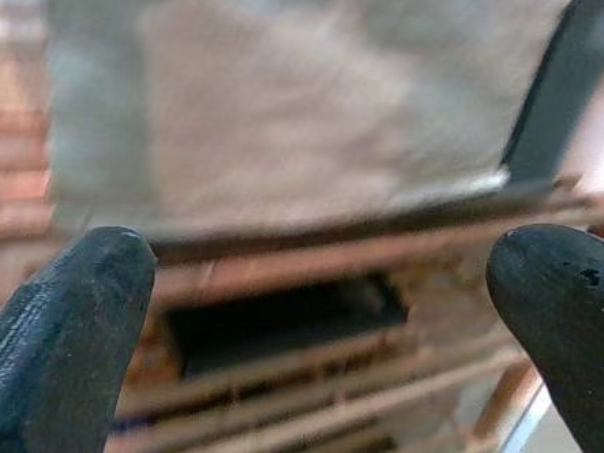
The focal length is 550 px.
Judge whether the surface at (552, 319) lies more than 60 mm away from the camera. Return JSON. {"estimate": true}
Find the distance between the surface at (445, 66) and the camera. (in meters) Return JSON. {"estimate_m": 0.330}
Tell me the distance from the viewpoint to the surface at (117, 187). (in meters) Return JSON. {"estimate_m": 0.264}
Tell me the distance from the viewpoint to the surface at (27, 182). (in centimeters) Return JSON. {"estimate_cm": 35.0}
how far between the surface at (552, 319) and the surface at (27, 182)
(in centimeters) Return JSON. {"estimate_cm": 34.6}
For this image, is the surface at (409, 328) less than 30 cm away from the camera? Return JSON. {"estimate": false}
